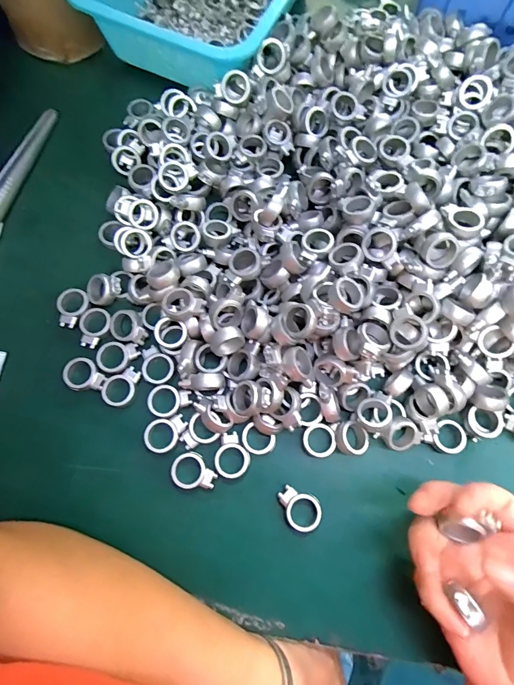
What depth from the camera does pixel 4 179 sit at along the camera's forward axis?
0.34 m

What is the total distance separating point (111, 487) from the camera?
27.7 centimetres

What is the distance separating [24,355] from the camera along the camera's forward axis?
1.026 ft

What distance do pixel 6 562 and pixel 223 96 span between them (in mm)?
385

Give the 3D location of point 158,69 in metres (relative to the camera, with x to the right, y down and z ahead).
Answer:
(-0.099, -0.272, 0.365)

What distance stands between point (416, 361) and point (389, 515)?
0.12 meters

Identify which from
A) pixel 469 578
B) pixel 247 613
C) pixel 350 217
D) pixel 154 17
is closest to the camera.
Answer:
pixel 469 578

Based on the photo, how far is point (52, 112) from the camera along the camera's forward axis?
37.1 centimetres

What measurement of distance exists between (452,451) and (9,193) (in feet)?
1.48

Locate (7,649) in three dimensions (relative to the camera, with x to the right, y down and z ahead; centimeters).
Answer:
(-12.6, 15.5, 18.5)

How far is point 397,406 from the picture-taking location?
299 mm

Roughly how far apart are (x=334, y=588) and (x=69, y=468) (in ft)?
0.71

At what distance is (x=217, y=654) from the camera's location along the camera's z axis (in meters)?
0.23

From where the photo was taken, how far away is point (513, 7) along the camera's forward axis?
0.36 meters

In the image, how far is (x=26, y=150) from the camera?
1.163 ft

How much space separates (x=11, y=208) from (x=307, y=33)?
32.5 cm

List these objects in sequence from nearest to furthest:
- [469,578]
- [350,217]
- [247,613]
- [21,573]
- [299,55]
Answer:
[21,573] → [469,578] → [247,613] → [350,217] → [299,55]

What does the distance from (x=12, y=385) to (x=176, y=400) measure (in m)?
0.14

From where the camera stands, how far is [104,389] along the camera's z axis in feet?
0.98

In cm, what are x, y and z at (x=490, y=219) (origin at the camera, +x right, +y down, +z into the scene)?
(19.2, -10.1, 30.1)

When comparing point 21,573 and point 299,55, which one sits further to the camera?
point 299,55

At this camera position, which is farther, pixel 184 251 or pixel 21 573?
pixel 184 251

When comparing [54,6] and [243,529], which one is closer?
[243,529]
